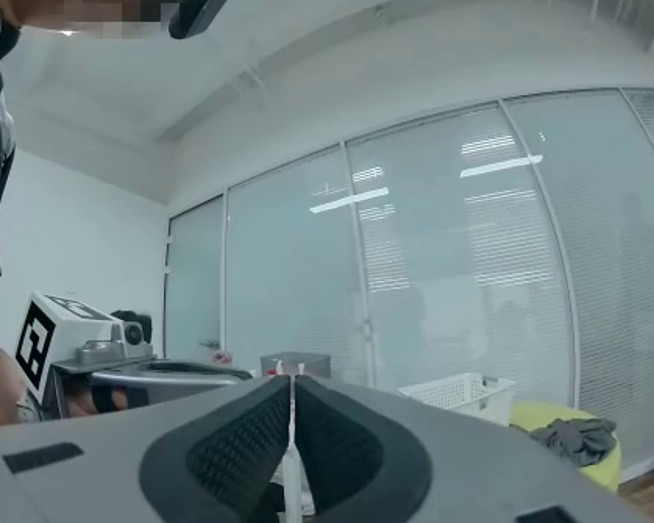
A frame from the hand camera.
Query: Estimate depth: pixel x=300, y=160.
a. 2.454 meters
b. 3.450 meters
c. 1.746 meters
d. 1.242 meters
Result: c. 1.746 meters
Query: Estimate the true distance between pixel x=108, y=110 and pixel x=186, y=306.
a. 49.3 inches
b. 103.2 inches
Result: b. 103.2 inches
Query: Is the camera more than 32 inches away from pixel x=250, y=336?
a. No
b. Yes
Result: b. Yes
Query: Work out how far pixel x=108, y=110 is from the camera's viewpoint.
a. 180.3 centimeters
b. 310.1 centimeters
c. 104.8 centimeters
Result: a. 180.3 centimeters
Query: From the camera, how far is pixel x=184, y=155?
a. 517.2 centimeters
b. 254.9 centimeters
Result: b. 254.9 centimeters
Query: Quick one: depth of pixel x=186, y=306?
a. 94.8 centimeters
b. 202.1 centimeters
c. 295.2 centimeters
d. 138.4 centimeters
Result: b. 202.1 centimeters
